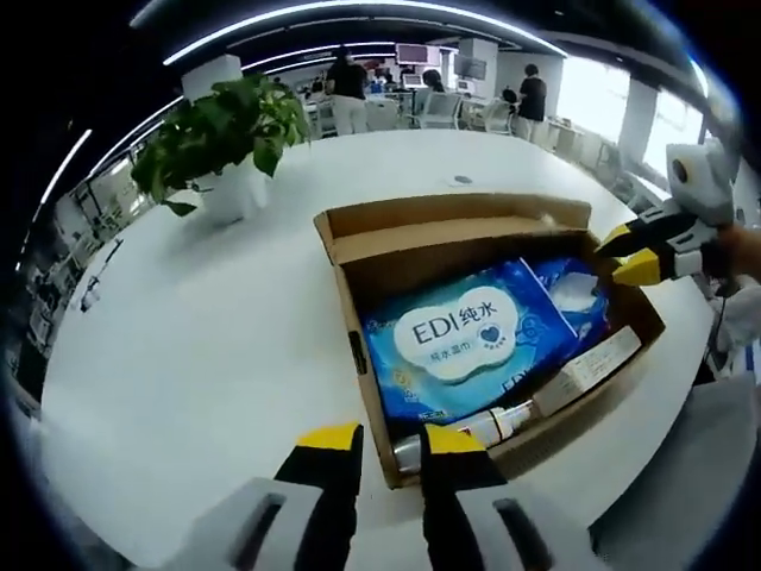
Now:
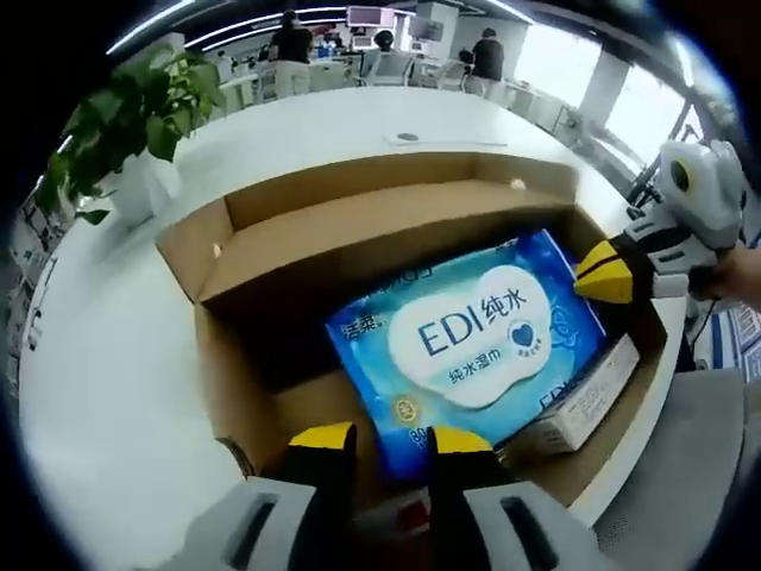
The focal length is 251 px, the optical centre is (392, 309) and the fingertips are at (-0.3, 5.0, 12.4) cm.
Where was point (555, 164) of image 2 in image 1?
[576, 201]
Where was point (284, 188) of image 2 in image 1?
[371, 212]
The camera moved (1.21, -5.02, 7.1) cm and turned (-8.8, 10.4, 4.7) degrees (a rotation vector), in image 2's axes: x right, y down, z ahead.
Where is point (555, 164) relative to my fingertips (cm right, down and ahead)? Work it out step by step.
Same point in image 1: (576, 201)
Lens distortion: too large to triangulate
Depth ≈ 18.0 cm
Right of the camera ≈ 16.3 cm
Down from the camera ≈ -14.5 cm
From the fingertips = (right, down, depth) − fingertips = (16.3, -14.5, 18.0) − (-0.3, 5.0, 12.4) = (16.6, -19.5, 5.6) cm
If I closed now, would that point be between the fingertips? no
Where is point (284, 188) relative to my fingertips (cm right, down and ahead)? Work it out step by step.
Same point in image 1: (371, 212)
Lens distortion: too large to triangulate
Depth ≈ 20.4 cm
Right of the camera ≈ -10.3 cm
Down from the camera ≈ -11.6 cm
From the fingertips = (right, down, depth) − fingertips = (-10.3, -11.6, 20.4) − (-0.3, 5.0, 12.4) = (-10.0, -16.6, 8.0) cm
If I closed now, would that point be between the fingertips? no
